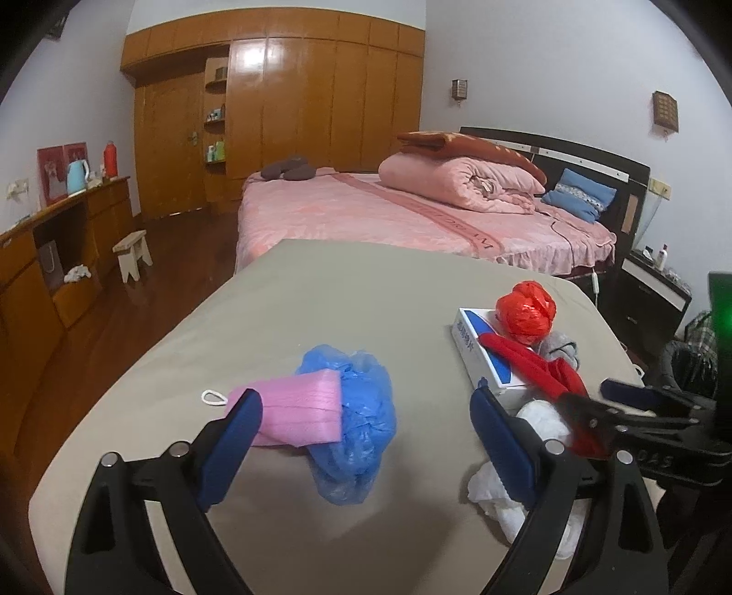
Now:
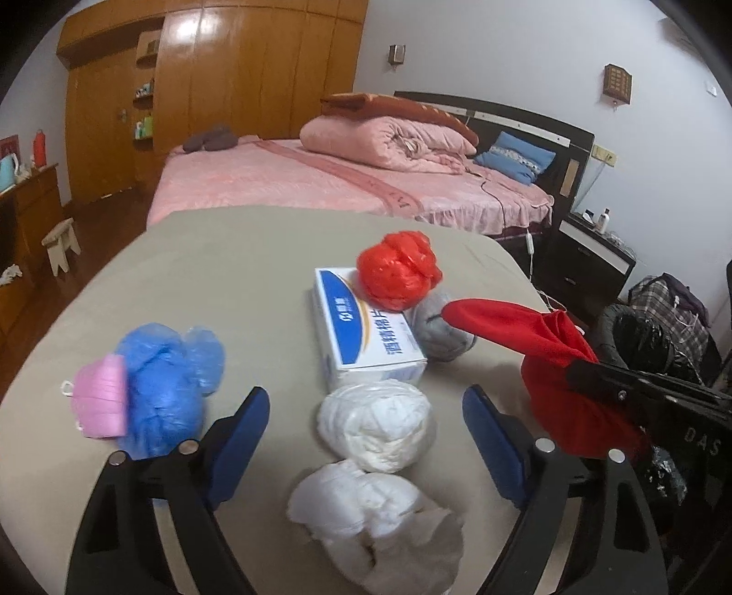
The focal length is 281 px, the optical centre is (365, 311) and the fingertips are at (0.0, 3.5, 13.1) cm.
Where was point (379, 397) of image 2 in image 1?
[537, 409]
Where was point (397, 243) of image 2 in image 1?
[531, 293]
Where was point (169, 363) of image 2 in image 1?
[362, 380]
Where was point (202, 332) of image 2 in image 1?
[366, 356]
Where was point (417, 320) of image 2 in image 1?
[542, 352]
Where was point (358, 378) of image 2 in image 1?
[514, 394]
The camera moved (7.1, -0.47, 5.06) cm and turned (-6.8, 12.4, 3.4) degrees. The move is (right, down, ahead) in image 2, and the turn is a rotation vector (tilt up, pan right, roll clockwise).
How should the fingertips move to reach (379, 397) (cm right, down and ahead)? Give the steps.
Same point in image 1: (537, 409)
Lens distortion: too large to triangulate
Depth ≈ 12.4 cm
Right of the camera = (x − centre x) × depth / focal length = (379 − 365) × 12.4 / 281 = 0.6 cm
Down from the camera = (y − centre y) × depth / focal length = (397 − 311) × 12.4 / 281 = 3.8 cm
From the fingertips = (right, down, depth) − fingertips = (0.6, 3.8, 12.4) − (0.0, 3.5, 13.1) = (0.6, 0.3, -0.7) cm
Would the fingertips close on that exact spot? yes
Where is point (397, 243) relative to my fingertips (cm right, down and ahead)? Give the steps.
Same point in image 1: (531, 293)
Lens distortion: too large to triangulate
Depth ≈ 18.4 cm
Right of the camera ≈ 2.2 cm
Down from the camera ≈ -4.6 cm
From the fingertips = (right, down, depth) − fingertips = (2.2, -4.6, 18.4) − (0.0, 3.5, 13.1) = (2.2, -8.1, 5.3) cm
Would the fingertips close on that exact spot? no
